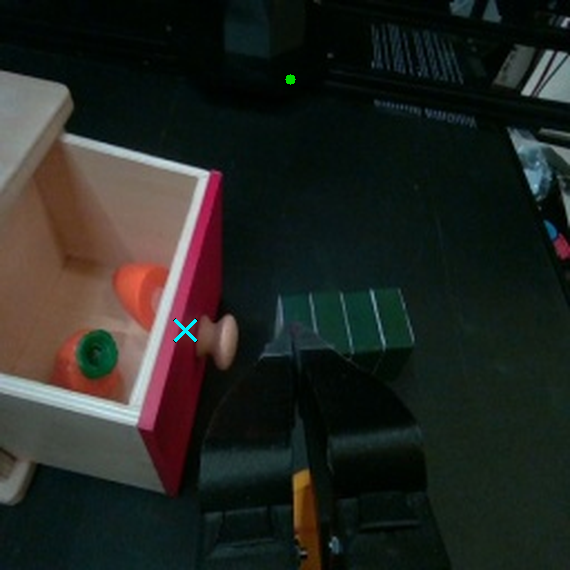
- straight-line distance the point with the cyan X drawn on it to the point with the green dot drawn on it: 0.304 meters
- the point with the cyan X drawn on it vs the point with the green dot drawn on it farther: the point with the green dot drawn on it
